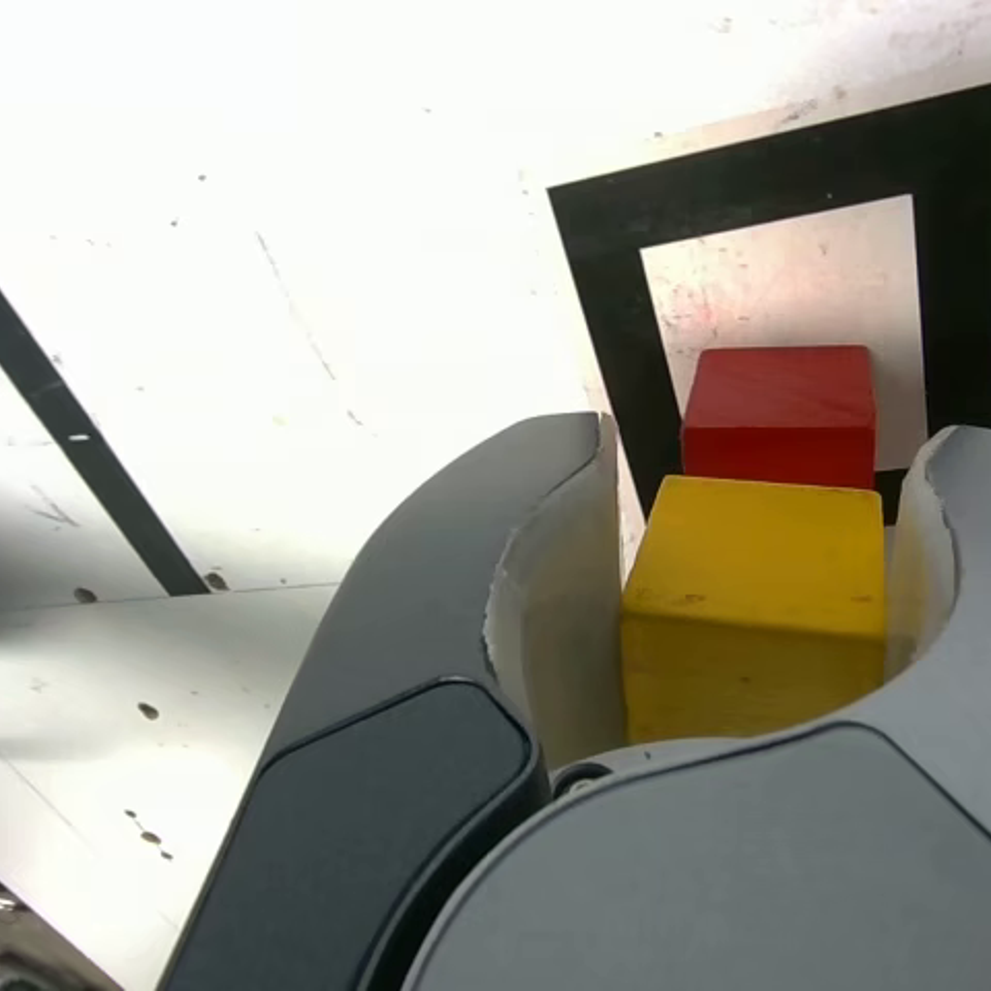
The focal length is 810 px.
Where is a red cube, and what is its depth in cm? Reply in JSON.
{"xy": [783, 413], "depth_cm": 17.2}
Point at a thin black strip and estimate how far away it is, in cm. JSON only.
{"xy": [62, 413], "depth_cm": 25.7}
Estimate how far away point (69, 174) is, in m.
0.207
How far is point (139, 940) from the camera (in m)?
0.504
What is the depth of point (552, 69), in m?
0.171
